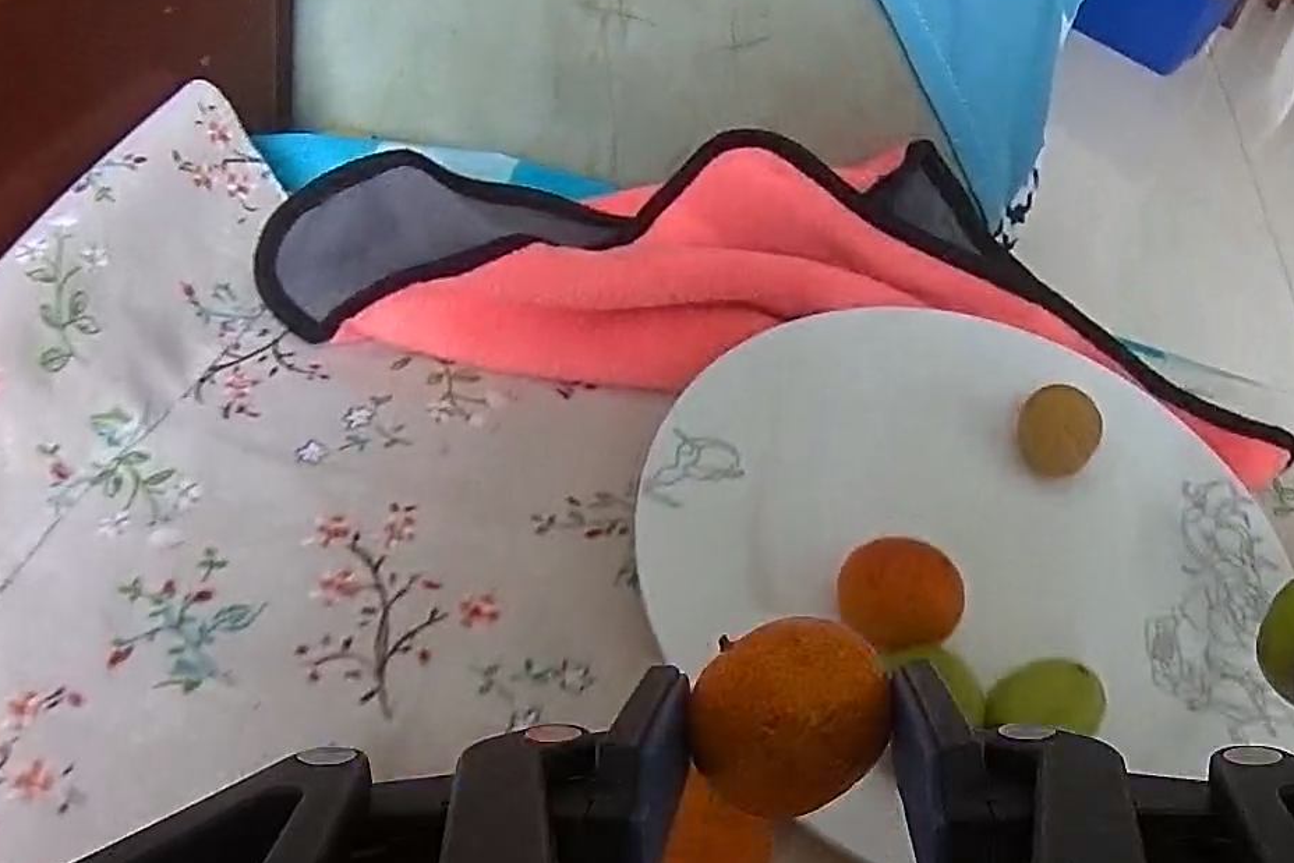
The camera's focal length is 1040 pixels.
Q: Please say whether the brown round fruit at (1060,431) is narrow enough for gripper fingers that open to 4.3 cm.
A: Yes
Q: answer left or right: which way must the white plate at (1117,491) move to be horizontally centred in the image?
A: Left
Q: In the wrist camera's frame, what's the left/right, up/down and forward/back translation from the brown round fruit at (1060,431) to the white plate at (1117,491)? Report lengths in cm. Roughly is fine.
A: Right by 2 cm, down by 2 cm, forward by 1 cm
